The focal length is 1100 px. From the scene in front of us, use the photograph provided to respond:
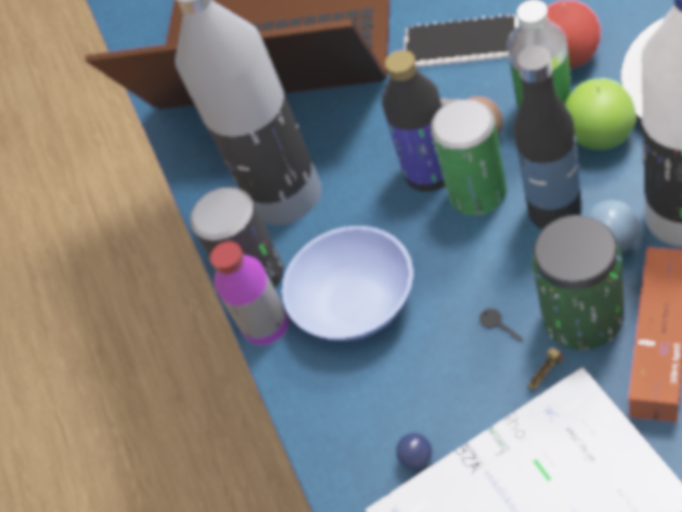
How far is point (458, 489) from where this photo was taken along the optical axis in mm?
1003

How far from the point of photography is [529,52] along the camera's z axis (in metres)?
1.00

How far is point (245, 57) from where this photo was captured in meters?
1.08

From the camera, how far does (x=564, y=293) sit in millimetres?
995

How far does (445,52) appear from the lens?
4.422 ft

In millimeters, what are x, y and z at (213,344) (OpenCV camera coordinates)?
(-249, 174, 2165)

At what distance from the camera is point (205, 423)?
2.06 metres

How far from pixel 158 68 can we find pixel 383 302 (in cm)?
37.9

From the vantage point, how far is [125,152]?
253.3 centimetres

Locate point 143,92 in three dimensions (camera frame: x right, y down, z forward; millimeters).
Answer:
(-238, -198, 1351)

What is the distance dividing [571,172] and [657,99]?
0.16 metres

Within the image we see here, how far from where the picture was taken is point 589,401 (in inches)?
40.16

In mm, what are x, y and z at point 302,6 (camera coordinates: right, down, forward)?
(-49, -328, 1453)

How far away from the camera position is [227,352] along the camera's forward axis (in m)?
2.15
